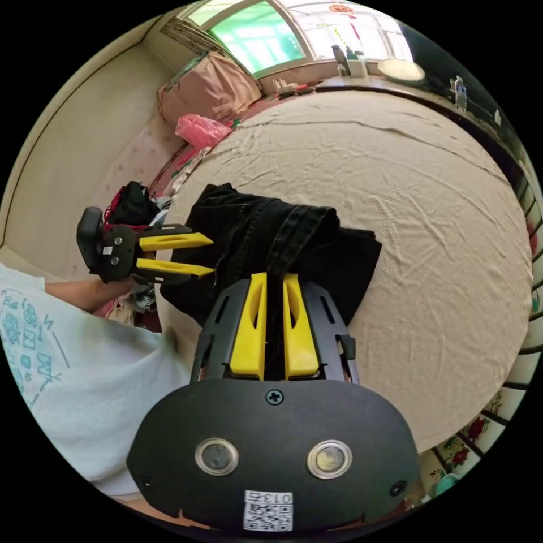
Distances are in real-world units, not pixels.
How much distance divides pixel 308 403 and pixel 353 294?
0.695 ft

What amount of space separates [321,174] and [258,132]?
54.7cm

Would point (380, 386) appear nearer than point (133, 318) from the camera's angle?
Yes

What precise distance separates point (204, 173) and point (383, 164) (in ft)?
2.553

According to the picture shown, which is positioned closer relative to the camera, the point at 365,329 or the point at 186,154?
the point at 365,329

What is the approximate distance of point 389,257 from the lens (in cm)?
25.1

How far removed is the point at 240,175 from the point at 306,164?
0.255 meters

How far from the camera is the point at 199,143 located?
0.889 meters

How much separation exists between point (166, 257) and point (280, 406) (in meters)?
0.576

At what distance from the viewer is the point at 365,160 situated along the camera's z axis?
1.079 ft

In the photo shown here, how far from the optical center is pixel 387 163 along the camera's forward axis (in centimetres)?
29.8

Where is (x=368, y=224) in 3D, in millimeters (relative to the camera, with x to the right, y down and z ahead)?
(201, -105, 285)

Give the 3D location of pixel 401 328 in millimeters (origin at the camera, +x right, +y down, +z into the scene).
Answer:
(224, 92, 210)

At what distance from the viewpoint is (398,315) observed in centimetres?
21.9

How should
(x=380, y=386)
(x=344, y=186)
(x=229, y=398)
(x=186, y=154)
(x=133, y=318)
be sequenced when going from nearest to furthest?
(x=229, y=398)
(x=380, y=386)
(x=344, y=186)
(x=133, y=318)
(x=186, y=154)

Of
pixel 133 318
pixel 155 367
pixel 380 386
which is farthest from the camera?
pixel 133 318

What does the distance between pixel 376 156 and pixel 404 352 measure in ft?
1.606

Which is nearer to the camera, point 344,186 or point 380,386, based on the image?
point 380,386

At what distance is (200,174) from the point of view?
69.1 cm

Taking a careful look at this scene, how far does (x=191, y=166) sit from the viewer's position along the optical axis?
3.070ft

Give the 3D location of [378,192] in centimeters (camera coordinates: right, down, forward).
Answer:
(25.1, -19.6, 29.2)

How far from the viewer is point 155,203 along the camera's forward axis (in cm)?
77.6

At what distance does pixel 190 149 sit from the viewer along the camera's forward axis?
5.196 ft
